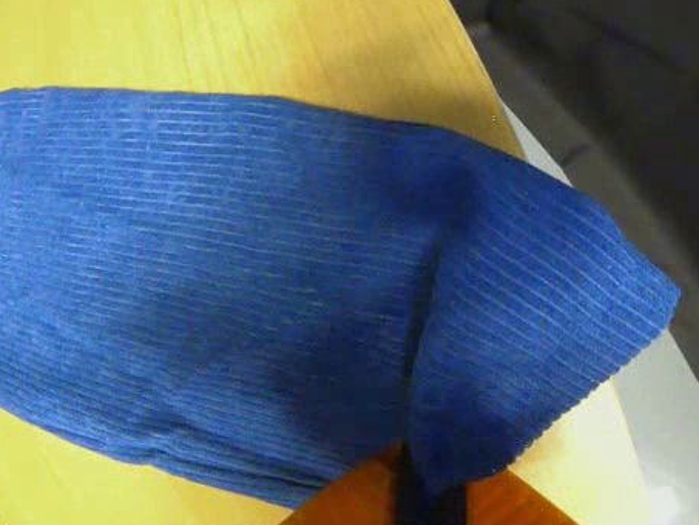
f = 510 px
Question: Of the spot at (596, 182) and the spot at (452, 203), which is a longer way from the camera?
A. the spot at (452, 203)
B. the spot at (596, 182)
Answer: B

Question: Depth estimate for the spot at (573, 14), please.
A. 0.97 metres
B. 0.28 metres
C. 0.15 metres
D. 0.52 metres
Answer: D

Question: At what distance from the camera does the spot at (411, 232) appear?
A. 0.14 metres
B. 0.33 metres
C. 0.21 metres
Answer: A

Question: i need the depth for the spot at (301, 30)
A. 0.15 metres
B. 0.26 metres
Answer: A

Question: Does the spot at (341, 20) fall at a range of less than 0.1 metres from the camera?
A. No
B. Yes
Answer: A

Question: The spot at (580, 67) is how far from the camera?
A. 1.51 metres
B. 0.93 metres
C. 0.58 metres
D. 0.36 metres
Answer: C

